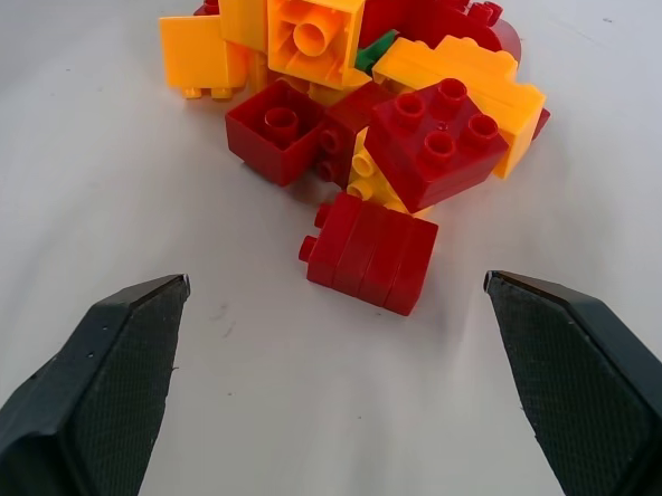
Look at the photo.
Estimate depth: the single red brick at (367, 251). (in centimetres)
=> 14.2 cm
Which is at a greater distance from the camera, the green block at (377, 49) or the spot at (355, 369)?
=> The green block at (377, 49)
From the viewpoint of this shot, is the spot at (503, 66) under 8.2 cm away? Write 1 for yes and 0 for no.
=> 0
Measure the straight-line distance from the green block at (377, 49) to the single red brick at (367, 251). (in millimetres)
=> 87 mm
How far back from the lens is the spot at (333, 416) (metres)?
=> 0.125 m
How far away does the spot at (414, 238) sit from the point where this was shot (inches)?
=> 5.7 in
